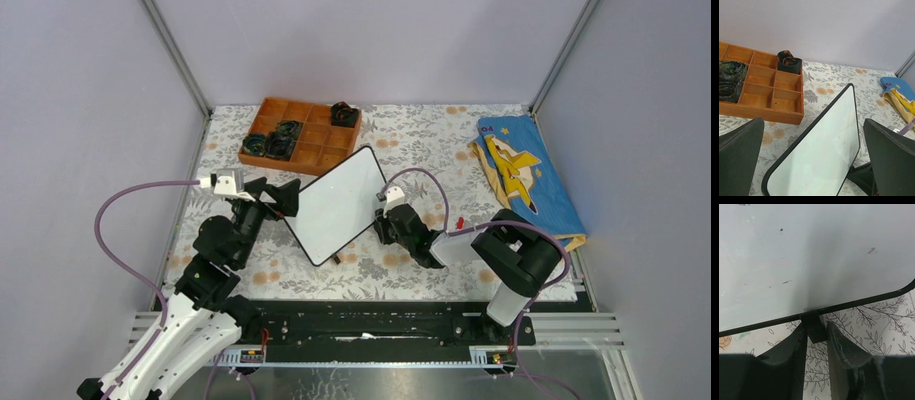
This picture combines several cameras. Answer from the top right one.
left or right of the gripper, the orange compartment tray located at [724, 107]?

left

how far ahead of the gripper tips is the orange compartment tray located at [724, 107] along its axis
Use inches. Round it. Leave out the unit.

7

